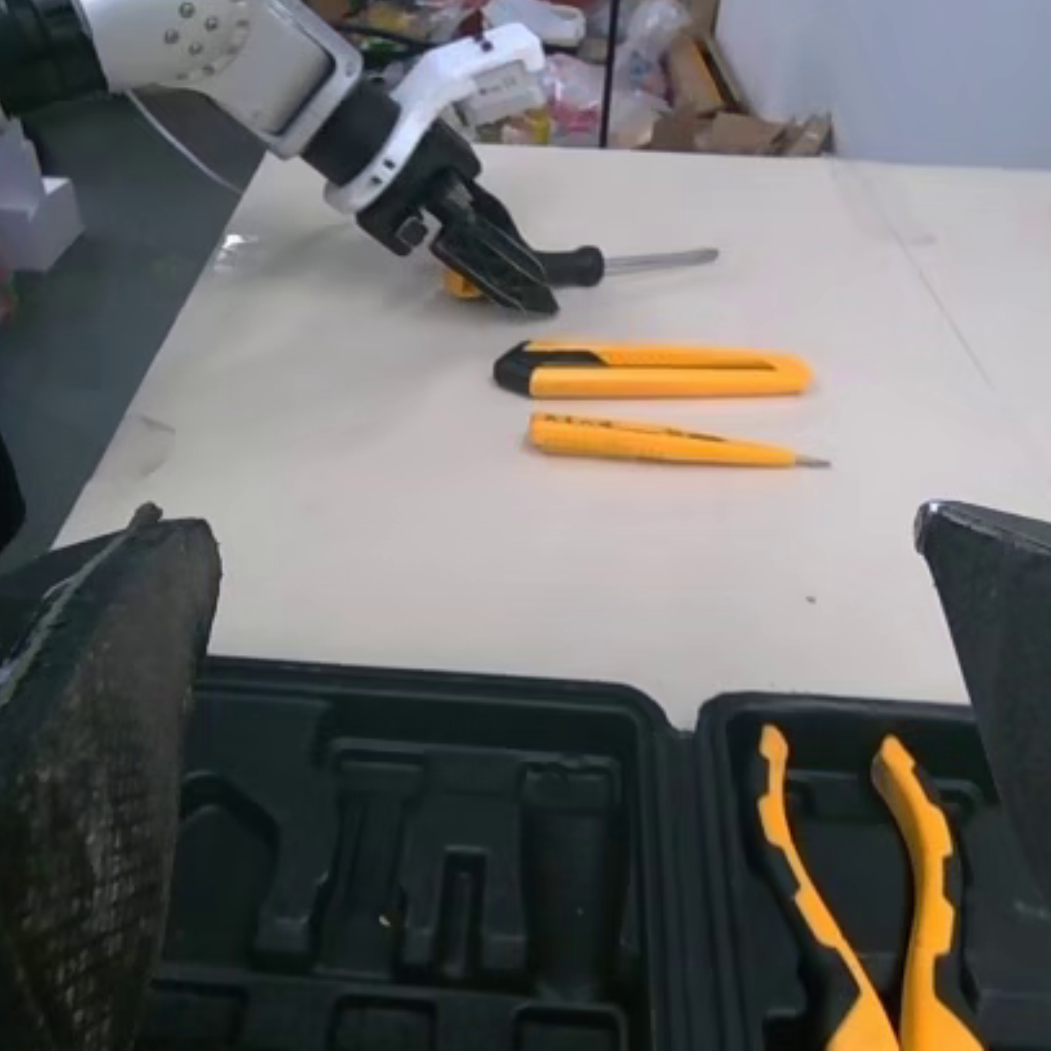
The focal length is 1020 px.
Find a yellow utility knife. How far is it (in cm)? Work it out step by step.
Pixel: (538, 367)
Opposite edges: (494, 369), (809, 369)
Span in pixels = 809 - 494 = 315 px
True span ≈ 14.1 cm
Distance from the camera = focal length × true span / span in pixels = 1020 × 14.1 / 315 = 45.7 cm
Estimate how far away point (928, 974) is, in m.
0.225
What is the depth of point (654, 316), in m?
0.498
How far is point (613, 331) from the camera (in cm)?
48.4
